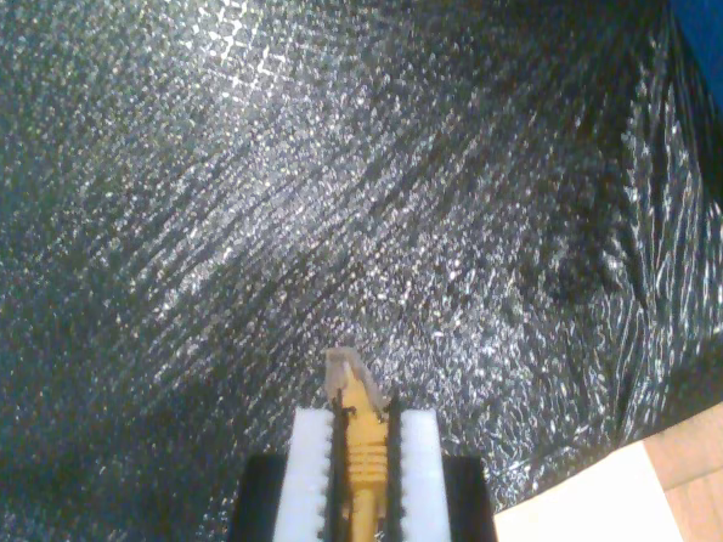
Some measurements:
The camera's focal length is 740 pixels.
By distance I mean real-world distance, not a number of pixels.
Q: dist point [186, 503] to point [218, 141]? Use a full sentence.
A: Taking depth into account, point [186, 503] and point [218, 141] are 6.8 in apart.
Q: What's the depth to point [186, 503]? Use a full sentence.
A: The depth at point [186, 503] is 13.8 in.
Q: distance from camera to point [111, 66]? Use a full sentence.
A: The z-distance from the camera to point [111, 66] is 14.5 in.
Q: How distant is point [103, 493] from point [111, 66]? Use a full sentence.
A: From point [111, 66] to point [103, 493] it is 8.1 in.
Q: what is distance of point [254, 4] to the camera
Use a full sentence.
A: The camera's distance to point [254, 4] comes out to 14.7 in.
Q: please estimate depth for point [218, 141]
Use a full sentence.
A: The distance from the camera to point [218, 141] is 14.4 in.
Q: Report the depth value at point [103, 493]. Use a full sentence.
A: From the lens, point [103, 493] is about 13.7 in away.
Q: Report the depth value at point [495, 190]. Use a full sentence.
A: The camera is separated from point [495, 190] by 14.5 in.
